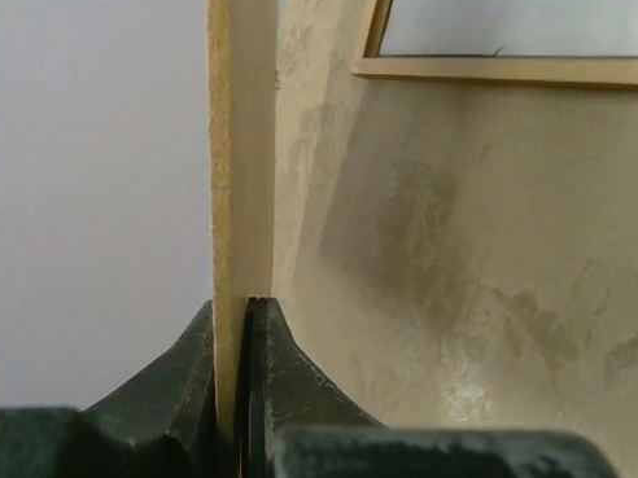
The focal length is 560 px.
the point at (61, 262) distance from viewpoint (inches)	23.1
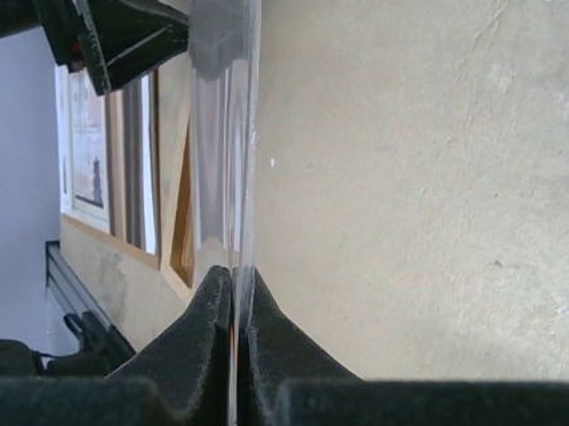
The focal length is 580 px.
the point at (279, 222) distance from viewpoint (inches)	13.3
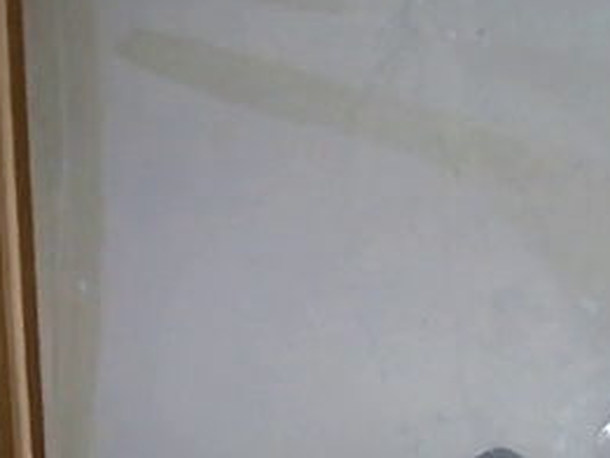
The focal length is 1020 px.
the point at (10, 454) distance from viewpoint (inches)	15.7
